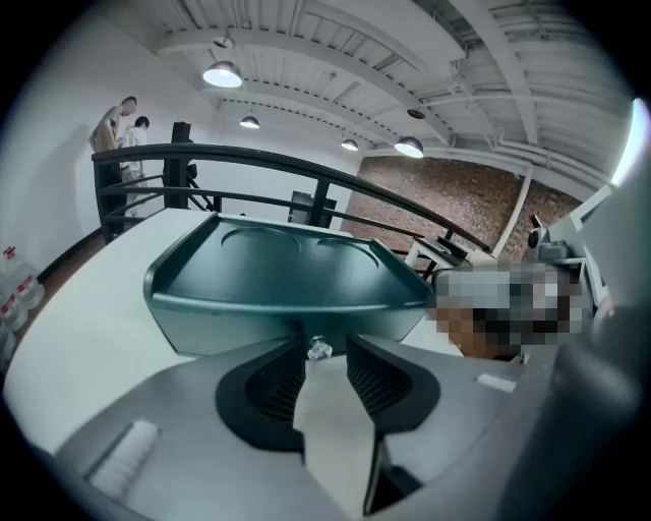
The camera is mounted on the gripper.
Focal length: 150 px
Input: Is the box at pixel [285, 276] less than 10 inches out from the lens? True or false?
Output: true
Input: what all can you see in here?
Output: there's a dark green box-like container on a white table, the gripper's jaws, a railing, two people, some clear bottles on the left, hanging lamps, a brick wall and a pixelated patch on the right.
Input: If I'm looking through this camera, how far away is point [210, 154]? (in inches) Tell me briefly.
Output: Measured from the camera, point [210, 154] is 20.9 inches away.
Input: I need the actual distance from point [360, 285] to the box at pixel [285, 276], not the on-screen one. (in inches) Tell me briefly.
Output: The straight-line distance between point [360, 285] and the box at pixel [285, 276] is 2.7 inches.
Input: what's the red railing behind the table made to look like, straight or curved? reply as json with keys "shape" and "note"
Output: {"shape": "curved", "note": "the railing looks black, not red, and the fisheye view may be adding to the curve"}
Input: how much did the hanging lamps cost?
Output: can't tell what the lamps cost from a photo.
